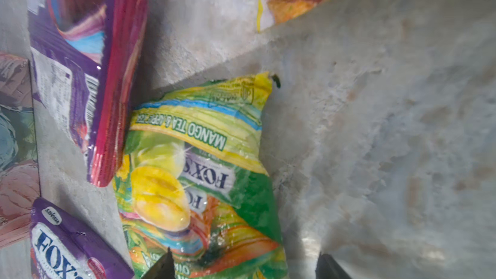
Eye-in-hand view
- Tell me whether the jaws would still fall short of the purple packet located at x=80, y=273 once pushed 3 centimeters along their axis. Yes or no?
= Yes.
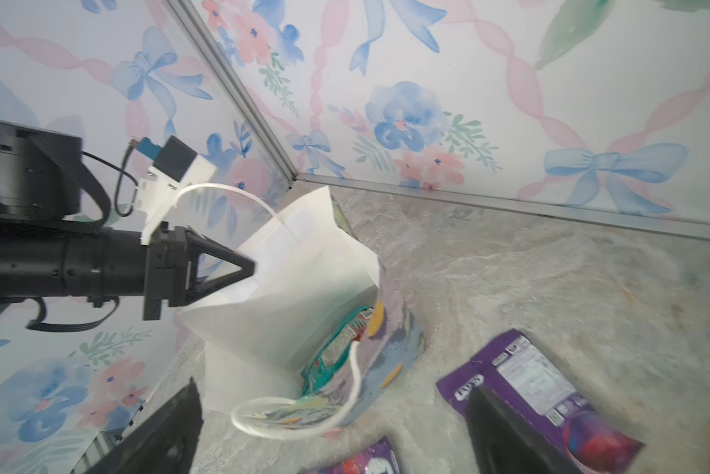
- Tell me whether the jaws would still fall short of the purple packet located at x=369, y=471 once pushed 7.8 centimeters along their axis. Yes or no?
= Yes.
